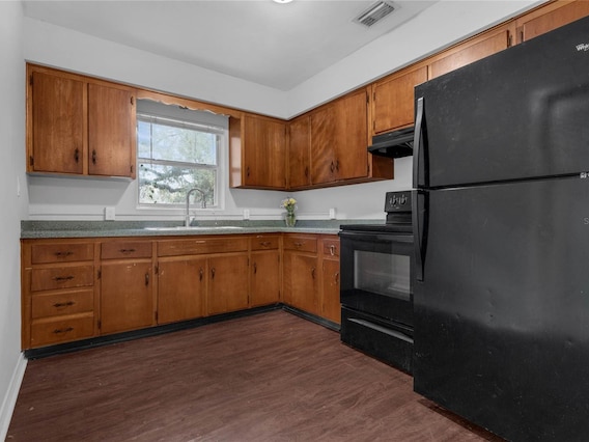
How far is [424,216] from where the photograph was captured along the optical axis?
1.78m

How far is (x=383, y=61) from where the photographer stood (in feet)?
9.69

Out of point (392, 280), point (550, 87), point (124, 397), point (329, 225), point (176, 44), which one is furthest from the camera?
point (329, 225)

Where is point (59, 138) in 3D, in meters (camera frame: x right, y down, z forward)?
(-2.02, -0.71, 2.76)

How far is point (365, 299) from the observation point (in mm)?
2525

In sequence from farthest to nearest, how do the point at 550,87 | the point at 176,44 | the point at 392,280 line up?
the point at 176,44 → the point at 392,280 → the point at 550,87

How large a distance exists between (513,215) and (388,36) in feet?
7.19

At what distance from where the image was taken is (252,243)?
11.6 feet

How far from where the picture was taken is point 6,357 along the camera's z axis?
172 cm

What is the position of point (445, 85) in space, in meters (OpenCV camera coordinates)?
(0.78, -0.70, 1.70)

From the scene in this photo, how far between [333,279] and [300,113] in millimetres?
2111

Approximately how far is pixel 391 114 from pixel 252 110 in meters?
1.74

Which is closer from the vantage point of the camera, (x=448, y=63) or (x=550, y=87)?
(x=550, y=87)

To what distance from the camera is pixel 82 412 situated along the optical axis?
68.5 inches

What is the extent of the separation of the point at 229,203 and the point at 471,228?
9.78 feet

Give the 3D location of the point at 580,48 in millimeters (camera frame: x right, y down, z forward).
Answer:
(1088, -658, 1261)

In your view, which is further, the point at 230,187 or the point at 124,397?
the point at 230,187

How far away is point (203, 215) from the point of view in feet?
12.5

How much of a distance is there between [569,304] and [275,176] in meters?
3.19

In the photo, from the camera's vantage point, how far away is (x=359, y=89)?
10.6ft

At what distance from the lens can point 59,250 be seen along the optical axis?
99.1 inches

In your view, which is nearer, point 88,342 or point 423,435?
point 423,435

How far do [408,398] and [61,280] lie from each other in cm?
262
